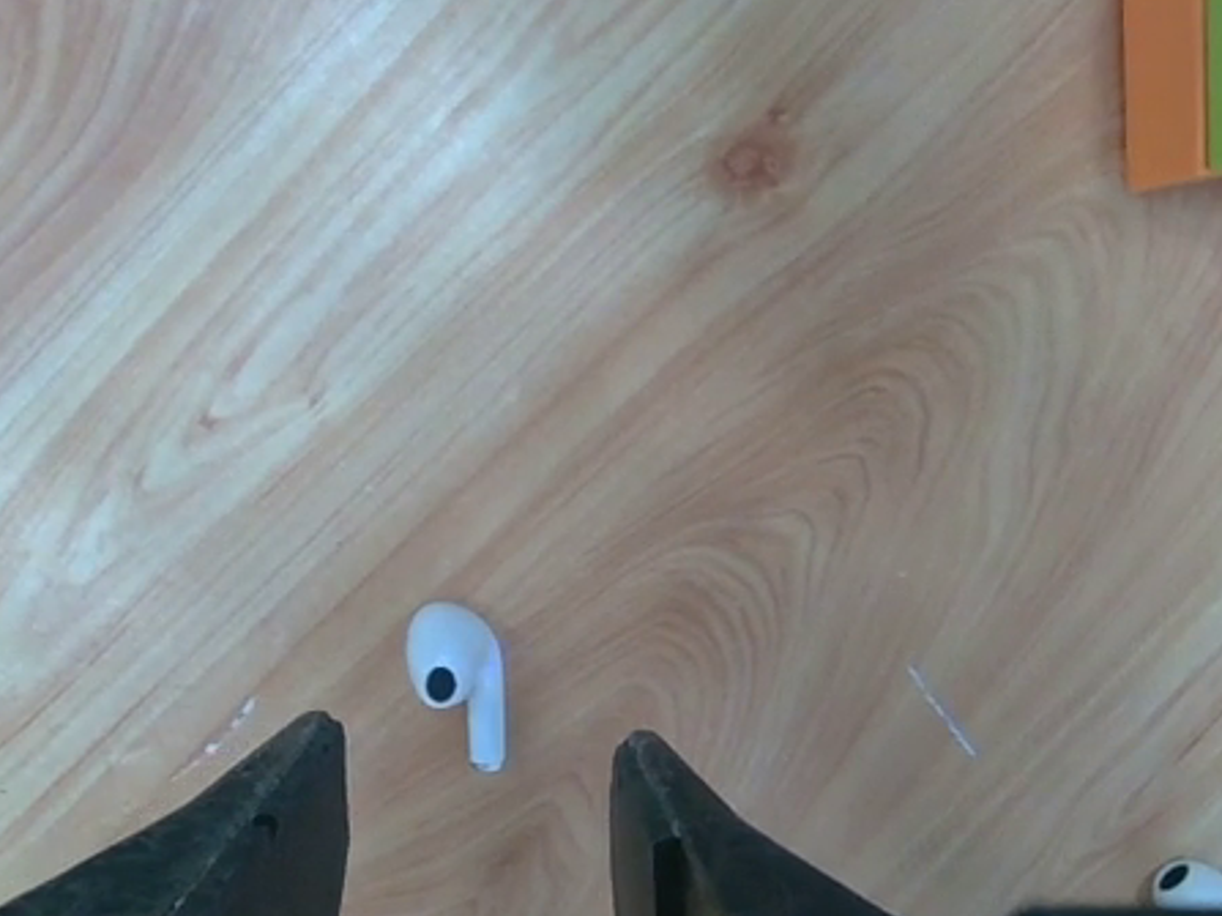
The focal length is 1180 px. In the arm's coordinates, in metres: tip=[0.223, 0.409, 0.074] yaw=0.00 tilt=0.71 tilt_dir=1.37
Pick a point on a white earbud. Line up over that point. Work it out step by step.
White earbud: pixel (449, 638)
Where the gripper would land: (444, 674)
Error right in the picture ~ 0.002 m
Error up in the picture ~ 0.004 m
Picture right, in the arm's axes = (cos(yaw), sin(yaw)) = (cos(0.00), sin(0.00)) = (1.000, 0.000)
Picture up, in the arm's axes = (-sin(yaw), cos(yaw)) = (0.000, 1.000)
Move = error right * picture right + error up * picture up = 0.002 * (1.000, 0.000) + 0.004 * (0.000, 1.000) = (0.002, 0.004) m
New position = tip + move = (0.223, 0.409) + (0.002, 0.004) = (0.225, 0.413) m
Distance to move = sqrt(0.002**2 + 0.004**2) = 0.004 m
Lined up to begin with (within 0.02 m)? 0.004 < 0.02, so yes
